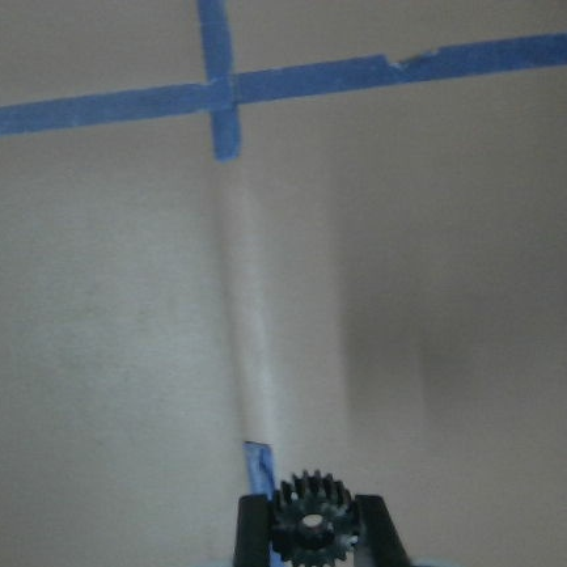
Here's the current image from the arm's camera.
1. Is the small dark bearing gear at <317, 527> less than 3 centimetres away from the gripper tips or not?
yes
